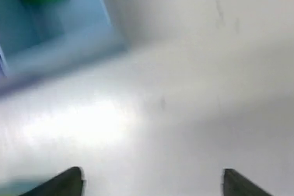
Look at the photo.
(1) Give the horizontal offset in the image from the fingertips to the light blue bin at x=44, y=25. I need it in cm. Positive means left.
Solution: 9
(2) How far away along the pointing direction is the light blue bin at x=44, y=25 from the gripper fingertips? I need it in cm.
Solution: 15
